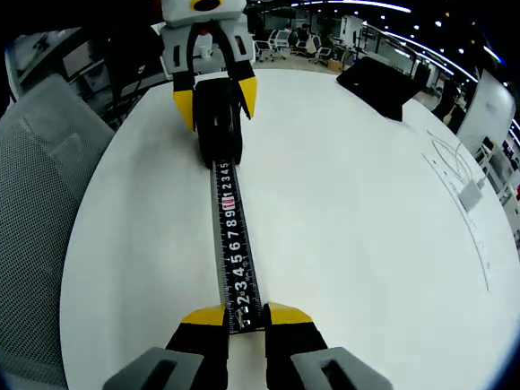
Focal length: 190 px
What's the minimum gripper opening that fits around the tape measure in cm?
Answer: 2.4 cm
